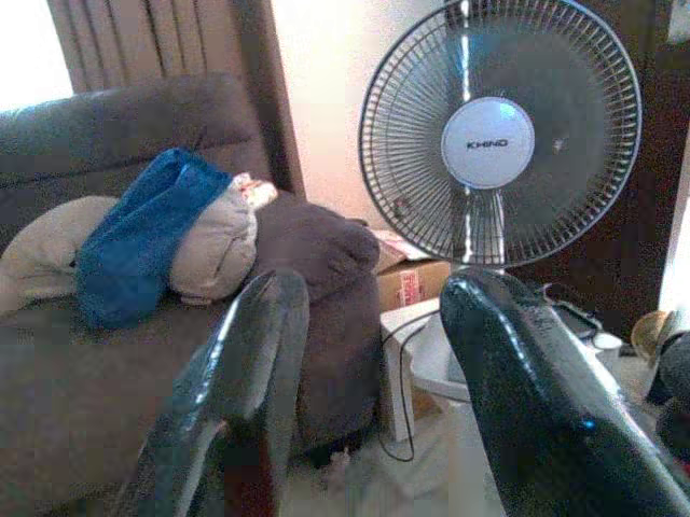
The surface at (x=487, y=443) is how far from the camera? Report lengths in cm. The camera is 7.8 centimeters from the surface at (x=487, y=443).
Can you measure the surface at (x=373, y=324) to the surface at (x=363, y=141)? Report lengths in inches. Best guess: 17.7 inches.
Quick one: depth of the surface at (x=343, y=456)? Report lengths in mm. Looks like 1005 millimeters.
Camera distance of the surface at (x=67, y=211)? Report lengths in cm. The surface at (x=67, y=211) sits about 99.1 centimeters away.
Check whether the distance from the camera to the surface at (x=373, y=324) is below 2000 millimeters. Yes
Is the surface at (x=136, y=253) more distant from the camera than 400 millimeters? Yes
